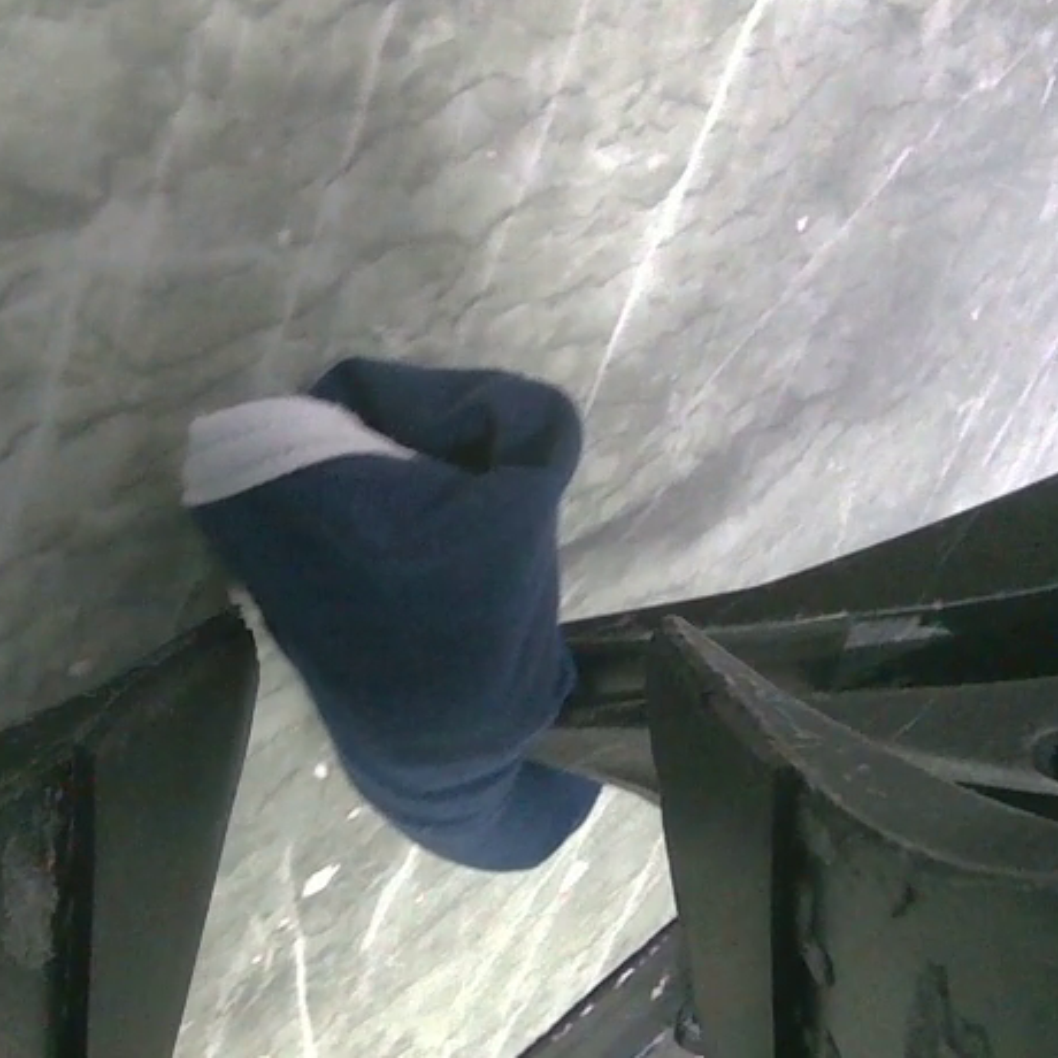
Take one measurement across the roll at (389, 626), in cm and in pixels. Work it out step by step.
Real span ≈ 7.5 cm
Edges: (378, 360), (399, 829)
Apparent span = √((399 - 378)² + (829 - 360)²) = 469 px
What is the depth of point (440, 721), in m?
0.14
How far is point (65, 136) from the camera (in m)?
0.10
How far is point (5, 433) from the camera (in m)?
0.11
